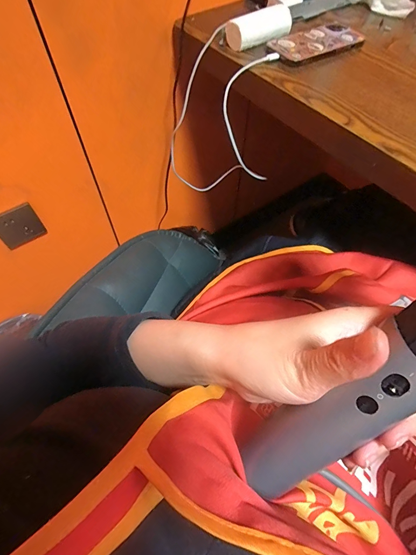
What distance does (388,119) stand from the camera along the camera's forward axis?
37.9 centimetres

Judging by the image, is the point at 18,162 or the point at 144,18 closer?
the point at 144,18

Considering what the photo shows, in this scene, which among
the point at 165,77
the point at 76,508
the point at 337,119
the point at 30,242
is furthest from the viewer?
the point at 30,242

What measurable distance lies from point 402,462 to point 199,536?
206 mm

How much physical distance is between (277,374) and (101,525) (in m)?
0.097

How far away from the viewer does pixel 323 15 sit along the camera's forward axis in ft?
1.739

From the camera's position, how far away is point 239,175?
91.9cm

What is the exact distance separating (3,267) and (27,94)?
1.302ft

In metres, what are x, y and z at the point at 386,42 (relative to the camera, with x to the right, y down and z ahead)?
(0.267, -0.354, 0.481)

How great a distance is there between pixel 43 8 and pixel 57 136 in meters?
0.253

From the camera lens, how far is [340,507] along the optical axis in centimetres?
19.6

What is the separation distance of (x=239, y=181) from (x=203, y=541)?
908 mm

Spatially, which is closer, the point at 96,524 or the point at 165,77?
the point at 96,524

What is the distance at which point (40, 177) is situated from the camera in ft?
2.175

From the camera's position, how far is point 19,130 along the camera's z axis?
536 millimetres

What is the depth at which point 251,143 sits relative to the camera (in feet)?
2.811

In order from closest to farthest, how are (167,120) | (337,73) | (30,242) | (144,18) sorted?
(337,73) → (144,18) → (167,120) → (30,242)

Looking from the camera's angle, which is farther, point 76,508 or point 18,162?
point 18,162

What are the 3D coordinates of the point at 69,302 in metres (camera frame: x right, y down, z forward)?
(-0.180, 0.032, 0.394)

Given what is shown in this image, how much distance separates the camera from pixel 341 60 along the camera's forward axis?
1.476ft

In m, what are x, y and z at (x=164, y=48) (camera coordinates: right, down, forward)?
(-0.077, -0.397, 0.541)

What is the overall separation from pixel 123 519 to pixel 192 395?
66 millimetres

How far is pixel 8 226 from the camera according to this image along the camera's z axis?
62.4cm
